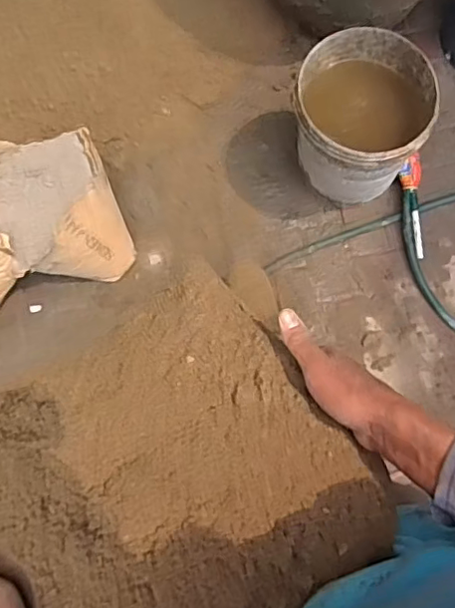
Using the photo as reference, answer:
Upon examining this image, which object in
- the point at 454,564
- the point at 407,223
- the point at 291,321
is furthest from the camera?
the point at 407,223

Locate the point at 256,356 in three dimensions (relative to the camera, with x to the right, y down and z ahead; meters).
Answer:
(0.028, 0.049, 0.553)

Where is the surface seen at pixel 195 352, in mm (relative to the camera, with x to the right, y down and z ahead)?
(-29, 45, 556)

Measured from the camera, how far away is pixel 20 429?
572 mm

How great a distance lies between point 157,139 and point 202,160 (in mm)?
144

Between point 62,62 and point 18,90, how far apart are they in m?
0.15

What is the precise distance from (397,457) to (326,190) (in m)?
1.11

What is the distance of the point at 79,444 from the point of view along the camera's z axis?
52.3 cm

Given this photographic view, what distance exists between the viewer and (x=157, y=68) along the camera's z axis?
5.438 ft

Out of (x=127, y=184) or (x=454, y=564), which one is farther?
(x=127, y=184)

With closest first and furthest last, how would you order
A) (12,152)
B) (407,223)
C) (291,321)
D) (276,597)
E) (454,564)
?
(454,564) < (276,597) < (291,321) < (12,152) < (407,223)

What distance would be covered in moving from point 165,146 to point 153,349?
122.8 centimetres

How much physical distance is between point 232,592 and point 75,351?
1205 mm

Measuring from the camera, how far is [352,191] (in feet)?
4.79

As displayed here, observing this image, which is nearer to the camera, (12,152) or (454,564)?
(454,564)

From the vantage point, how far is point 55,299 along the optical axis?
1.58m

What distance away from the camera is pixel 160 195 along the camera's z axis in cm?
163.9

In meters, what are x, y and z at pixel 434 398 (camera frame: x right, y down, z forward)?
(0.531, 0.241, 1.451)

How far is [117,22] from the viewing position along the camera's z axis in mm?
1594

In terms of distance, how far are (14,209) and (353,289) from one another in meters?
0.86

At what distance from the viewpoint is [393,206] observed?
155.5 cm

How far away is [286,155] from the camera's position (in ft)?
5.27
